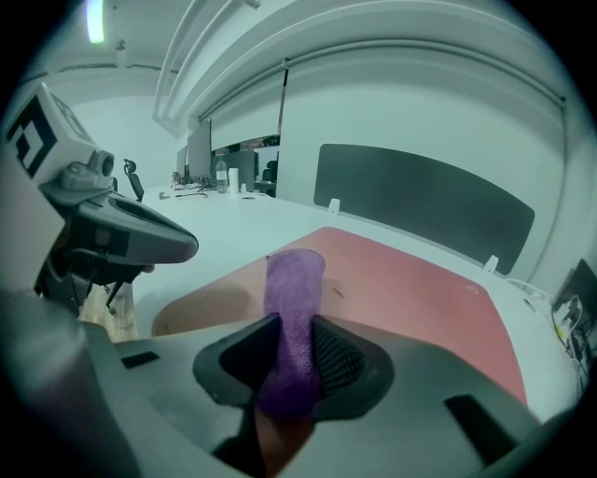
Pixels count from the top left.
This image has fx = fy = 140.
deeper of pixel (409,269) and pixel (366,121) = pixel (366,121)
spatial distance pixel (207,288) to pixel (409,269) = 0.33 metres
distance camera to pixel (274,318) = 0.10 metres
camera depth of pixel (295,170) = 0.87 metres
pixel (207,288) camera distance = 0.15 metres
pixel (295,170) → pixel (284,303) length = 0.92 metres
